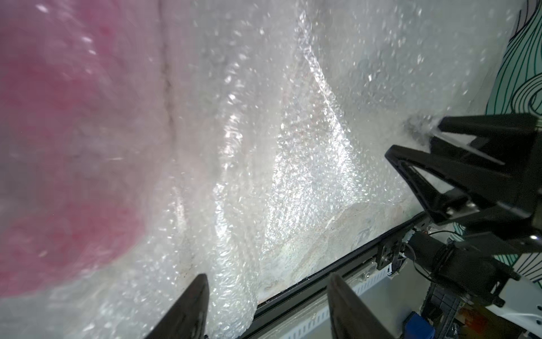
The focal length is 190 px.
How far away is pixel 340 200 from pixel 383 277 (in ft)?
0.943

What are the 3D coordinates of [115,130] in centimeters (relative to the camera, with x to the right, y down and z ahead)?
(-10.8, -2.7, 13.4)

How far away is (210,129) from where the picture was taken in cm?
16.4

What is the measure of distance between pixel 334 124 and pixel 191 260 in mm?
214

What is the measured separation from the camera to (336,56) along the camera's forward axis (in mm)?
201

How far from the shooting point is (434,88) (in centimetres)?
30.7

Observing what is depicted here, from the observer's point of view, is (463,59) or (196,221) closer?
(196,221)

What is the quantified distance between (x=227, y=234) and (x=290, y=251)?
10.4cm

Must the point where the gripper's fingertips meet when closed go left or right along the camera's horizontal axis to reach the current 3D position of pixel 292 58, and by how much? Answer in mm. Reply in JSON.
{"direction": "right", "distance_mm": 23}

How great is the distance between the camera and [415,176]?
186 mm

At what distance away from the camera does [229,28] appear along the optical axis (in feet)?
0.485

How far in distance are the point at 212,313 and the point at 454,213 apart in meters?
0.274

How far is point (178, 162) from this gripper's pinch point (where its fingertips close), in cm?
11.5

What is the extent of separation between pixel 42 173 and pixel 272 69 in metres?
0.182

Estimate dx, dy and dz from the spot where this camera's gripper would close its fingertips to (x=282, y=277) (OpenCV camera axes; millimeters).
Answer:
(22, 92, 177)

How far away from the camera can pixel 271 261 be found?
0.823 ft

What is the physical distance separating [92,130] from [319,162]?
21.3 centimetres

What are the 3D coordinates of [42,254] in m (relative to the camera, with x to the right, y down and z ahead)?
(-0.161, 0.056, 0.136)

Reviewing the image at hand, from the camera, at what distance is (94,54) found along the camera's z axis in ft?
0.387

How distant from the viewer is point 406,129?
30.8 cm

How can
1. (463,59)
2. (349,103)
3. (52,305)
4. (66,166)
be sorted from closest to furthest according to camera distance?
(66,166) < (52,305) < (349,103) < (463,59)

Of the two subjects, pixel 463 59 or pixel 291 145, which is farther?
pixel 463 59

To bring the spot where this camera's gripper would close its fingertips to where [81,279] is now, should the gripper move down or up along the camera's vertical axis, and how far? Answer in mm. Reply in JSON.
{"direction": "down", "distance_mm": 31}

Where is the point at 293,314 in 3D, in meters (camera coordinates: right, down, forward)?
(0.041, 0.216, 0.306)

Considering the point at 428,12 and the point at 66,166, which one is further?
the point at 428,12

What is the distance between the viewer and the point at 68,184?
0.131 m

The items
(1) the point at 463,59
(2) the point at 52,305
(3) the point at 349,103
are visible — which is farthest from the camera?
(1) the point at 463,59
